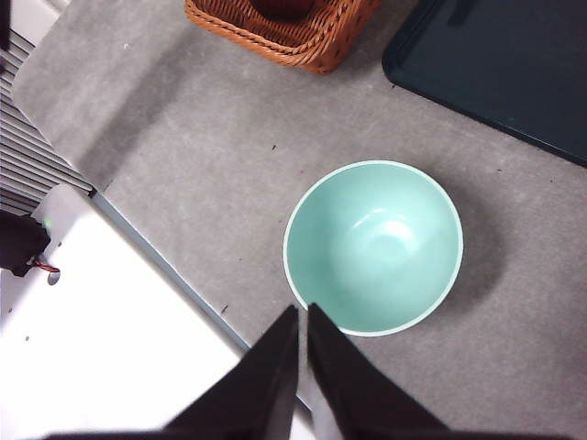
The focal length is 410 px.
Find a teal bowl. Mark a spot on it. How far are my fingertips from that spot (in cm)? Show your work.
Where the fingertips would meet: pixel (304, 318), depth ~ 12.3 cm
Teal bowl: pixel (373, 248), depth ~ 32.6 cm
Ahead = object depth - fingertip depth = 32.6 - 12.3 = 20.3 cm
Right of the fingertips ~ 5.7 cm
Down from the fingertips ~ -0.6 cm
Straight-line distance = sqrt(ahead**2 + right**2 + down**2) = sqrt(20.3**2 + 5.7**2 + (-0.6)**2) = 21.1 cm
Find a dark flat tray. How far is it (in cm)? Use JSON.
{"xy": [514, 64], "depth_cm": 32.5}
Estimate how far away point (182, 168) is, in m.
0.439
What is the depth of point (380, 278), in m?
0.316
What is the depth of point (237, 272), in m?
0.372
